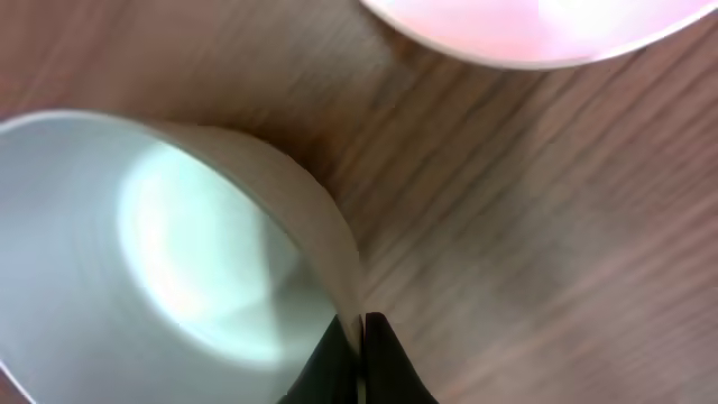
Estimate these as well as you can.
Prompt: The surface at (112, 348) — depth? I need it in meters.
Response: 0.117

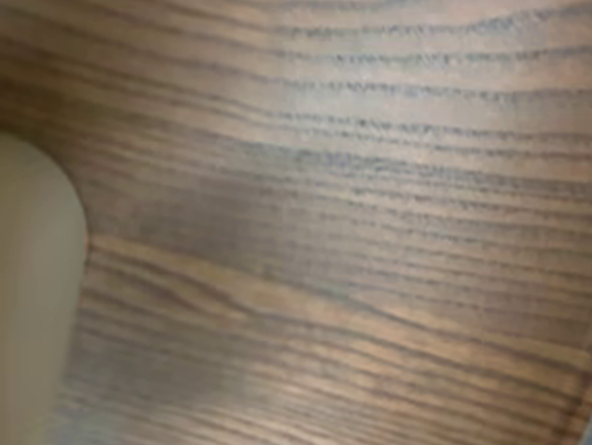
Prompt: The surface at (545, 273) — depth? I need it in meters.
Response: 0.238

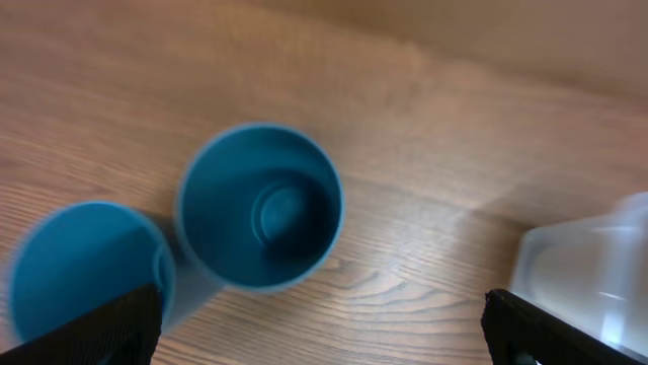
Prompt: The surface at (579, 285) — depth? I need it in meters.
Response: 0.227

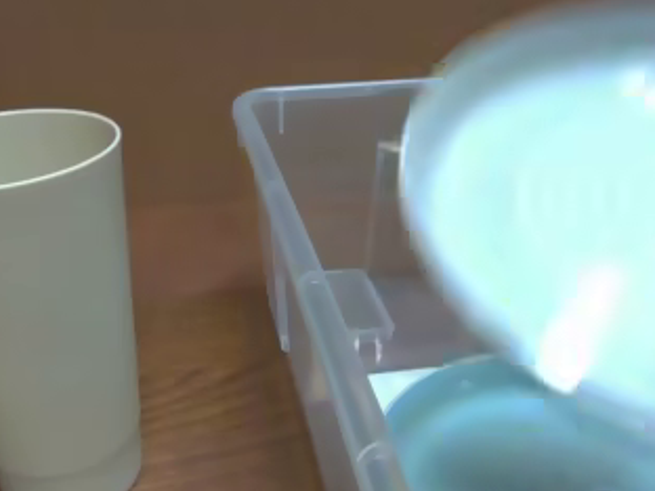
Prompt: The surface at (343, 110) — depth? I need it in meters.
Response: 0.435

